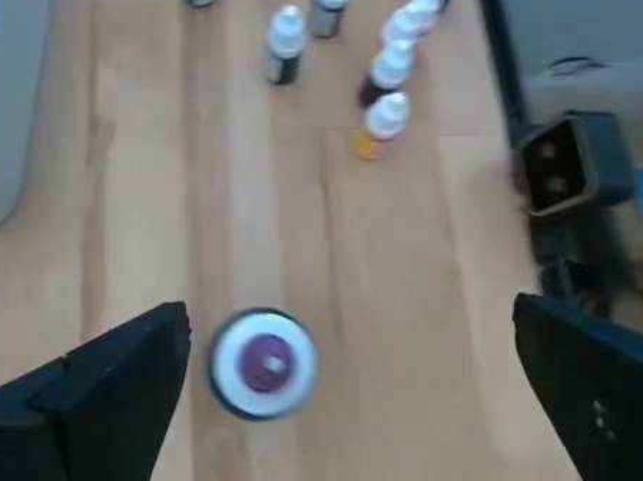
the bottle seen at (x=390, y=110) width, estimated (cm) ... 1.8
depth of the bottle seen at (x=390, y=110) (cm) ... 22.2
